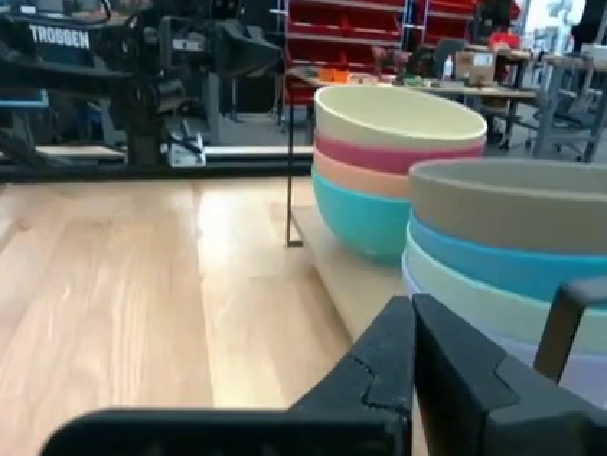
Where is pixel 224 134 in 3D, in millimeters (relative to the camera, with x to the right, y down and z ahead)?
(-652, -785, 4076)

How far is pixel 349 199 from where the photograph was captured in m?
0.37

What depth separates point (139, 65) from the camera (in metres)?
0.65

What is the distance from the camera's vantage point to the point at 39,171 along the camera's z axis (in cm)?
69.0

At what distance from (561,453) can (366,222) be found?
33.6 centimetres

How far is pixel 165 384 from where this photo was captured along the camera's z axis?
13.29 inches

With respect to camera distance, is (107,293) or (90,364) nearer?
(90,364)

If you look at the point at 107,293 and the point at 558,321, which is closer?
the point at 558,321

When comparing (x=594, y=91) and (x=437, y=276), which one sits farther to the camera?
(x=594, y=91)

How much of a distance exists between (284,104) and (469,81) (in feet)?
6.16

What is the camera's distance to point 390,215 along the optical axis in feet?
1.18

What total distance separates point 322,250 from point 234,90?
14.611 ft

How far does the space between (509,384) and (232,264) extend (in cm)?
45.0

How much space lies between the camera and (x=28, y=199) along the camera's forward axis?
2.080 feet

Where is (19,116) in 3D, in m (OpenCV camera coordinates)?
(-1.398, -0.555, 2.511)

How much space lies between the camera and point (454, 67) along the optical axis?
10.954ft

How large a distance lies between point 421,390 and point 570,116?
473.4 cm

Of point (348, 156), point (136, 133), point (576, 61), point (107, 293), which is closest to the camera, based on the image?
point (348, 156)

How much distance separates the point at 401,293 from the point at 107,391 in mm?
223

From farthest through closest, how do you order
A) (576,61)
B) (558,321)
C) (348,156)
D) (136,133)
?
(576,61), (136,133), (348,156), (558,321)

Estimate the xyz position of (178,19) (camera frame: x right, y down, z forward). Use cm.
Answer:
(-13.6, -23.1, 54.0)

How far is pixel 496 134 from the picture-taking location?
422.7cm

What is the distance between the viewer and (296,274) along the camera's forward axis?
484 millimetres
